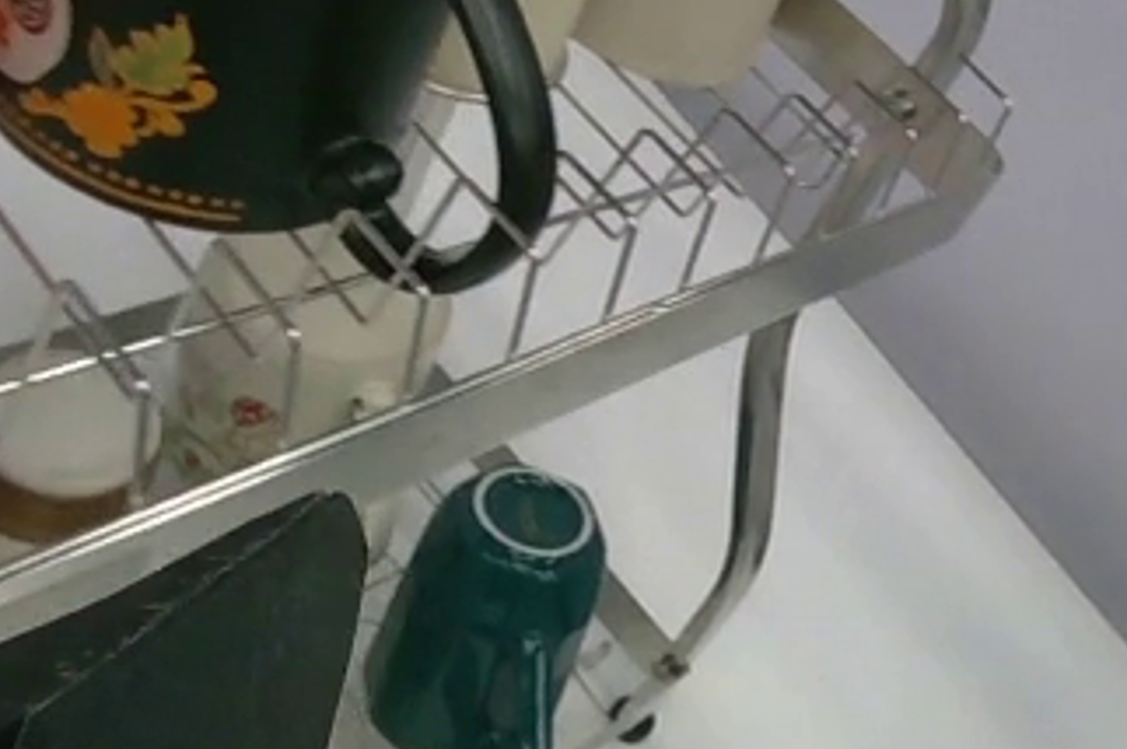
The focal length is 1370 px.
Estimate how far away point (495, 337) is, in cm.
81.6
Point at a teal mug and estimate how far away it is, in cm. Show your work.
Pixel: (477, 645)
Endpoints: (389, 608), (575, 659)
Span in pixels = √((575 - 389)² + (659 - 608)²) = 193 px
True span ≈ 7.6 cm
Distance = focal length × true span / span in pixels = 1370 × 7.6 / 193 = 53.9 cm
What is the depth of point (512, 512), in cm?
52.9
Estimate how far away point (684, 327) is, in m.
0.337
